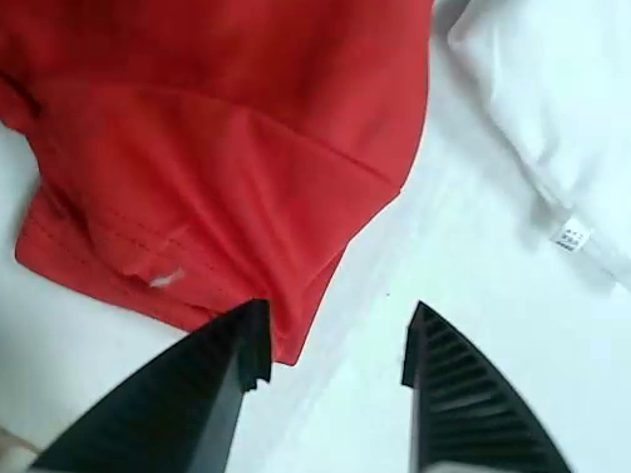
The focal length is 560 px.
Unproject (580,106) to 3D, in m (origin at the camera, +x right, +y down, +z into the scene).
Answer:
(0.110, -0.054, 0.239)

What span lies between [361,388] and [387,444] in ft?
0.098

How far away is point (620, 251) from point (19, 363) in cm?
25.4

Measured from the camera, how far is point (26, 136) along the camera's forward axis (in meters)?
0.197

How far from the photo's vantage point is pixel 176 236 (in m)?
0.203

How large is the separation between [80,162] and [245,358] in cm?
10.8

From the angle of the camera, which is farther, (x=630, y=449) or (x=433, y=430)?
(x=630, y=449)

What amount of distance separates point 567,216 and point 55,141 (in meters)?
0.210

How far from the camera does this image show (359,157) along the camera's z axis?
21.4 cm

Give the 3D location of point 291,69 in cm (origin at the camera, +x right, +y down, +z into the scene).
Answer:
(-0.9, -6.1, 20.9)

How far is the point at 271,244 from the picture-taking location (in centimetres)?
20.8

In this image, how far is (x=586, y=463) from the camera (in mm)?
290

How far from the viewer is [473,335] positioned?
0.262 m

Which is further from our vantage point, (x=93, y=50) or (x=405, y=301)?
(x=405, y=301)

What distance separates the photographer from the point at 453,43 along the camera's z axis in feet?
0.741

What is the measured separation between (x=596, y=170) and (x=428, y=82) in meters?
0.083

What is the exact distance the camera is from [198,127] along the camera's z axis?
0.197 meters

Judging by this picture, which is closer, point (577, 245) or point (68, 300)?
point (68, 300)

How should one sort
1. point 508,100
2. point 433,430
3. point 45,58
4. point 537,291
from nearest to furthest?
point 433,430, point 45,58, point 508,100, point 537,291

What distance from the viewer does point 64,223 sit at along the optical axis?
0.663 feet

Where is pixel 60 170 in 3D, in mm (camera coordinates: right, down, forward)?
(-89, -23, 197)

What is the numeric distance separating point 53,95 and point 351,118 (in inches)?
4.11

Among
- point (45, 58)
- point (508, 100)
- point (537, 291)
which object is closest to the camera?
point (45, 58)
